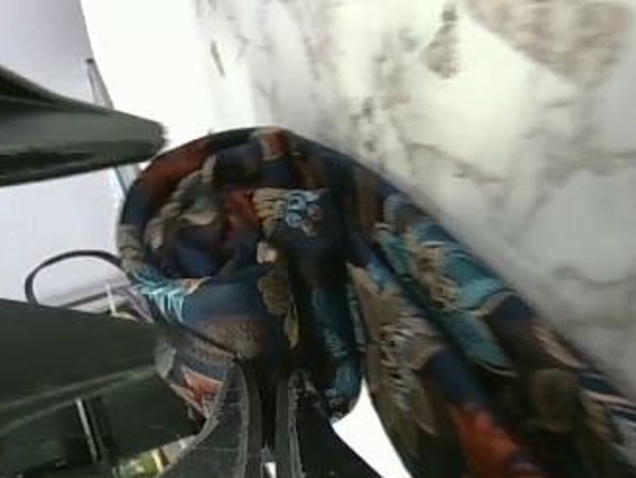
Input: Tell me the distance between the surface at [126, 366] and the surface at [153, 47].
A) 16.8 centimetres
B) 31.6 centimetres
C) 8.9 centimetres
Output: A)
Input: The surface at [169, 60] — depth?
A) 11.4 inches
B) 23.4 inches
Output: A)
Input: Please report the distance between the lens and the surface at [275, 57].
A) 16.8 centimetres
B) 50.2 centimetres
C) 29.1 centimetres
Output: A)
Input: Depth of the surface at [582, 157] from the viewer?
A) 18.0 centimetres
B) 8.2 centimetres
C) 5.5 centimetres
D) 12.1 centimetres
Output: B)
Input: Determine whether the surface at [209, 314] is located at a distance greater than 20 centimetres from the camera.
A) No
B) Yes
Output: A)
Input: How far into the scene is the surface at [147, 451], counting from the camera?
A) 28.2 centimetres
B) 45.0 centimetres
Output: B)
